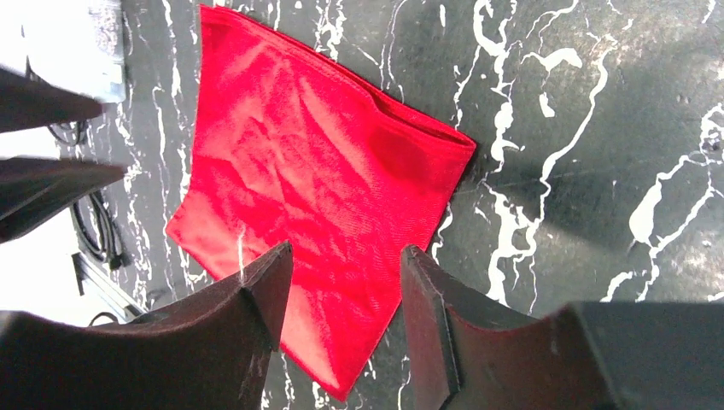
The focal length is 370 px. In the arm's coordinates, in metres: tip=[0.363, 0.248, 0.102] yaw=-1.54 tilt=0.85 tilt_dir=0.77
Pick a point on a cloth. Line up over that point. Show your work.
Cloth: at (328, 168)
Where the gripper would land: (433, 207)
Error right in the image ≈ -0.082 m
Error up in the image ≈ 0.014 m
Image right, in the arm's axes = (cos(yaw), sin(yaw)) = (cos(-1.54), sin(-1.54)) = (0.031, -1.000)
Image up, in the arm's axes = (-sin(yaw), cos(yaw)) = (1.000, 0.031)
Move = error right × image right + error up × image up = -0.082 × (0.031, -1.000) + 0.014 × (1.000, 0.031) = (0.011, 0.082) m
Goal = tip + move = (0.363, 0.248) + (0.011, 0.082) = (0.374, 0.330) m
Distance to move = √(0.011² + 0.082²) = 0.083 m
Already lined up (within 0.02 m)? 0.083 ≥ 0.02, so no
